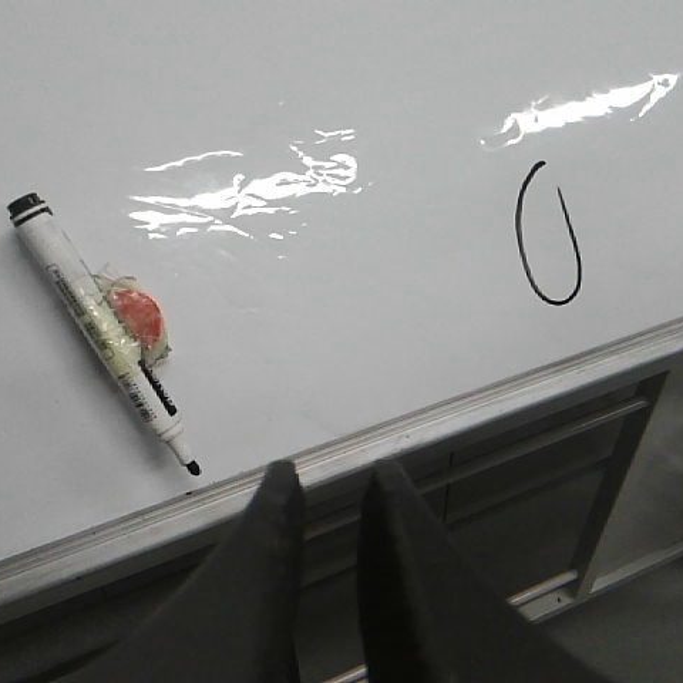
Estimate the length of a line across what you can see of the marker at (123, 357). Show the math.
Real span: about 13.6 cm
Edge pixels: (18, 199), (199, 472)
Apparent span = sqrt((199 - 18)^2 + (472 - 199)^2) = 328 px
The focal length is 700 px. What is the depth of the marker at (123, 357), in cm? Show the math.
Distance from the camera = focal length * real span / apparent span = 700 * 13.6 / 328 = 29.0 cm
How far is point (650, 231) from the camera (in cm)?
39.7
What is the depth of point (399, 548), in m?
0.09
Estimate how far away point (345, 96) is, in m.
0.34
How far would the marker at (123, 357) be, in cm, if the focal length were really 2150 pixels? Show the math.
Distance from the camera = focal length * real span / apparent span = 2150 * 13.6 / 328 = 89.1 cm
